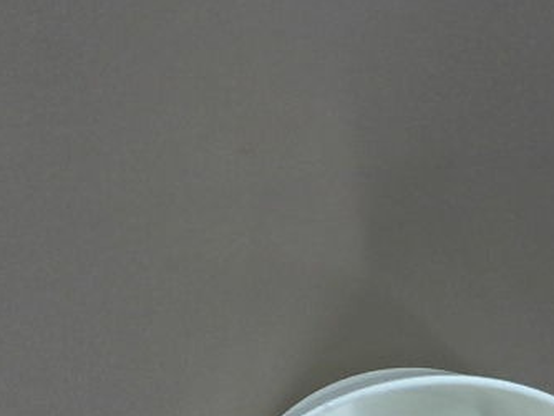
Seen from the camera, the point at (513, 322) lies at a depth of 8.3in.
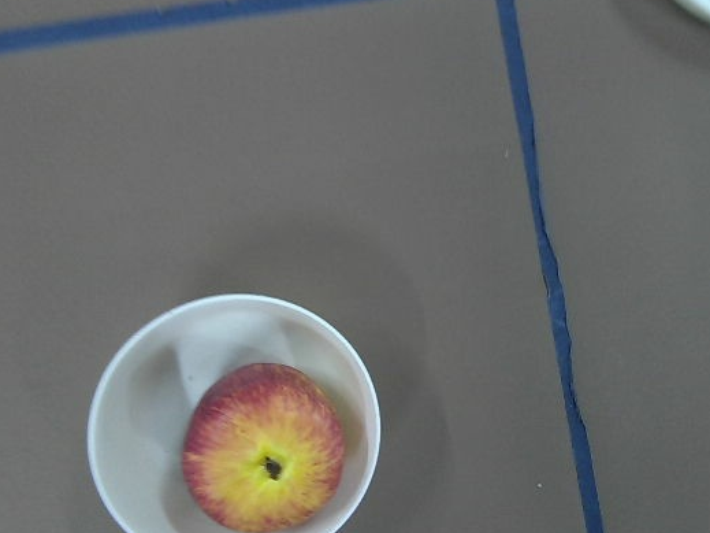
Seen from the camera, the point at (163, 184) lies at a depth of 13.4in.
